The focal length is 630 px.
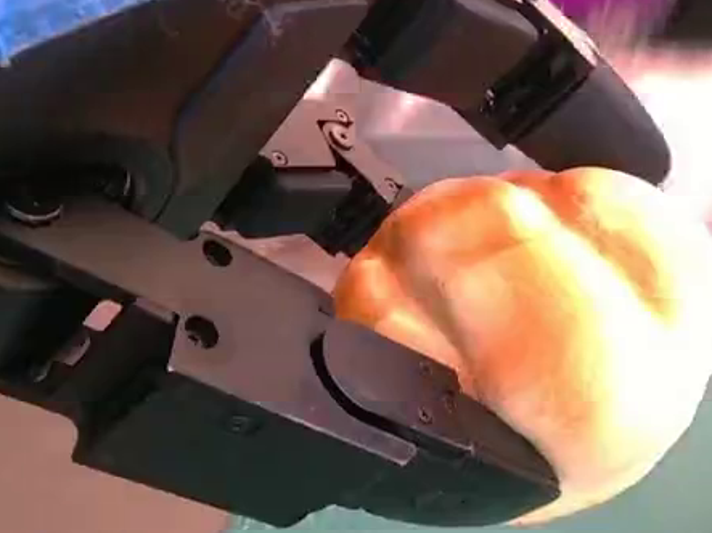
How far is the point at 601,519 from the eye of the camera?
326mm

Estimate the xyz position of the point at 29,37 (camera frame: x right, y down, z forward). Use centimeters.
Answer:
(-2.7, -1.9, 5.1)

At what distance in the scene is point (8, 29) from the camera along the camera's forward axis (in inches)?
1.99

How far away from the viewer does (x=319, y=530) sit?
0.344 meters

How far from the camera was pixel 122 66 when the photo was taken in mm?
58

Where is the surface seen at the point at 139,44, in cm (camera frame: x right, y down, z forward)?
(-2.0, -2.1, 5.7)

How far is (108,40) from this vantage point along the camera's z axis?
5.5 cm

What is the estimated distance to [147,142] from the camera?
0.067 meters

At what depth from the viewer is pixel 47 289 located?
0.062 meters

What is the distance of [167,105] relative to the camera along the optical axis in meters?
0.065

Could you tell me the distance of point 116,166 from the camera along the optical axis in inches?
2.63
